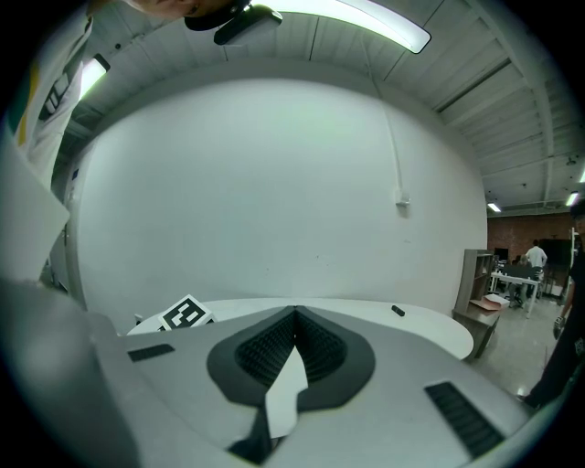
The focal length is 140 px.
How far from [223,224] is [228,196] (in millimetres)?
142

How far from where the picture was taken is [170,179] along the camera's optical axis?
61.9cm

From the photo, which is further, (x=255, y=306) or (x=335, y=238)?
(x=335, y=238)

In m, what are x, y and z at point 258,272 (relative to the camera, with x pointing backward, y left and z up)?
(-0.667, 0.176, -0.187)

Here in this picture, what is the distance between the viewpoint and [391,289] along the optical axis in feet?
2.37

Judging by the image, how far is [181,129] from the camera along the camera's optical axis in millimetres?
618

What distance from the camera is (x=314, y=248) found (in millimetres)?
689

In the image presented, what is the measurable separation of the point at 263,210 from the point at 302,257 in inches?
11.85

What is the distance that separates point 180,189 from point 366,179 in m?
1.06

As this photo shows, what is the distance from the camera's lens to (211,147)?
0.64 meters

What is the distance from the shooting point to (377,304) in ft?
2.00

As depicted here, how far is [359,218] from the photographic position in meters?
0.71

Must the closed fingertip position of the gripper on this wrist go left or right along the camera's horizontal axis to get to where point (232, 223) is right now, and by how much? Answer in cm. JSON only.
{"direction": "left", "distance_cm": 29.7}

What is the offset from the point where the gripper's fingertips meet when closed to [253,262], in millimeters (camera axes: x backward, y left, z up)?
(-558, 191, -83)

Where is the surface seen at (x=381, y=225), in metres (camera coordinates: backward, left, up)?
(-0.717, -0.508, 0.059)

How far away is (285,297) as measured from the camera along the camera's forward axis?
674 mm

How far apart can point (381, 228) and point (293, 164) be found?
0.61 meters

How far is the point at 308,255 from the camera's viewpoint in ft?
2.25

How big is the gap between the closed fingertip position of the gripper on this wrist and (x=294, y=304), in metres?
0.57

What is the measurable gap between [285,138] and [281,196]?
345mm

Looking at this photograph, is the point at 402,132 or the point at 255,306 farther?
the point at 402,132

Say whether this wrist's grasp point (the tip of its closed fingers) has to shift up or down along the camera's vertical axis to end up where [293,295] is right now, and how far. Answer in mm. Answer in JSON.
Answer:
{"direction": "down", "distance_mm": 259}

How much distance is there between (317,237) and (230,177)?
547 millimetres

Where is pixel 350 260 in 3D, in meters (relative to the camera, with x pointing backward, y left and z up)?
(-0.703, -0.306, -0.137)
